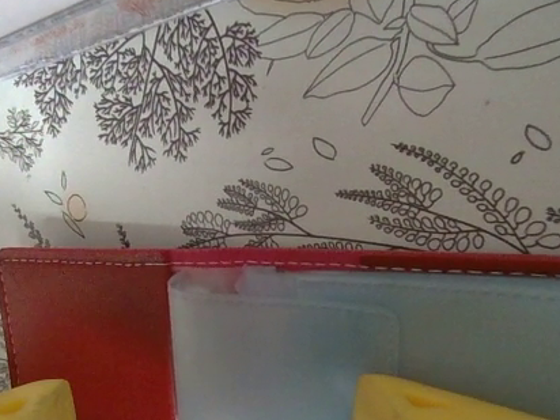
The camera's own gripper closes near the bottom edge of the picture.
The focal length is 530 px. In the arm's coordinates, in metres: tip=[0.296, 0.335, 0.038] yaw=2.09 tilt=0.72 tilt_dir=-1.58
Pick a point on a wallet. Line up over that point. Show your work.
Wallet: at (235, 348)
Spot straight below the gripper: (248, 379)
Gap right in the image ≈ -0.003 m
Gap up in the image ≈ 0.005 m
Image right, in the arm's axes = (cos(yaw), sin(yaw)) = (cos(2.09), sin(2.09)) = (-0.496, 0.868)
Image up, in the arm's axes = (-sin(yaw), cos(yaw)) = (-0.868, -0.496)
Move = gap right × image right + gap up × image up = -0.003 × (-0.496, 0.868) + 0.005 × (-0.868, -0.496) = (-0.003, -0.005) m
Target = tip + move = (0.296, 0.335) + (-0.003, -0.005) = (0.293, 0.330) m
Length of the move = √((-0.003)² + (-0.005)²) = 0.006 m
Lined up already (within 0.02 m)? 0.006 < 0.02, so yes
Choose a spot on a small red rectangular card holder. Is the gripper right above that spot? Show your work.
Small red rectangular card holder: at (84, 311)
Spot straight below the gripper: (248, 379)
Gap right in the image ≈ -0.048 m
Gap up in the image ≈ 0.005 m
Image right, in the arm's axes = (cos(yaw), sin(yaw)) = (cos(2.09), sin(2.09)) = (-0.496, 0.868)
Image up, in the arm's axes = (-sin(yaw), cos(yaw)) = (-0.868, -0.496)
Move = gap right × image right + gap up × image up = -0.048 × (-0.496, 0.868) + 0.005 × (-0.868, -0.496) = (0.019, -0.044) m
Target = tip + move = (0.296, 0.335) + (0.019, -0.044) = (0.315, 0.291) m
Length of the move = √(0.019² + (-0.044)²) = 0.048 m
Lined up (within 0.02 m)? 0.048 ≥ 0.02, so no
